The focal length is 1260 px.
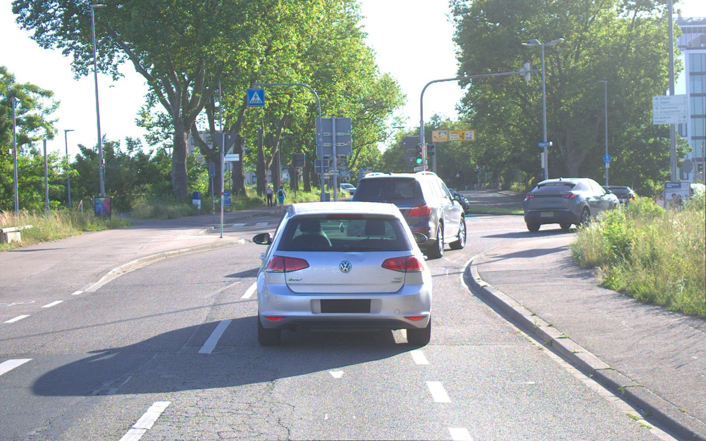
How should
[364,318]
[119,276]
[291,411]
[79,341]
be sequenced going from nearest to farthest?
[291,411]
[364,318]
[79,341]
[119,276]

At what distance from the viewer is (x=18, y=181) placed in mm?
47703

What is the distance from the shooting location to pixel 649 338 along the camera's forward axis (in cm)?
1264

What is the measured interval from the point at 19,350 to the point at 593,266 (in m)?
11.4

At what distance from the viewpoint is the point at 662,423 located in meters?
8.80

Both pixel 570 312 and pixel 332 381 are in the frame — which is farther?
pixel 570 312

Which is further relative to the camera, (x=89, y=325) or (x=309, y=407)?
(x=89, y=325)

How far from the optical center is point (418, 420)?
8703 mm

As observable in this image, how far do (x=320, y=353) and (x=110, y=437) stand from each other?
14.5 feet

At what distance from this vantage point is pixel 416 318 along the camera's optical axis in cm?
1179

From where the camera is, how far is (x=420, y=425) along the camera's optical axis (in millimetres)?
8441

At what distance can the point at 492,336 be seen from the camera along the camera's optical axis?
13.7 meters

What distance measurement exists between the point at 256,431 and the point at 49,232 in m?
29.8

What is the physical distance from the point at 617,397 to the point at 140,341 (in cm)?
559

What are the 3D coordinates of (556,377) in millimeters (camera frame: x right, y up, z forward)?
(1774, -1384, 10850)

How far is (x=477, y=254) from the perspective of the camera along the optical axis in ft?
91.1

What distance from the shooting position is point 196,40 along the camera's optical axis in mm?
70311

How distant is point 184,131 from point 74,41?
8.54 meters

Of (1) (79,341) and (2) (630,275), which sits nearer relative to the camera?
(1) (79,341)

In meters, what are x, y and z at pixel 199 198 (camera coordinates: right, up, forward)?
(-8.67, 0.99, 72.53)

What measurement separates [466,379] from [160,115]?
6423 centimetres

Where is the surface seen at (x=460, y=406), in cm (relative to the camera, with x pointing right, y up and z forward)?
(80, -138, 918)

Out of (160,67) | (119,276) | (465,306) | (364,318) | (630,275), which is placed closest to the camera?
(364,318)
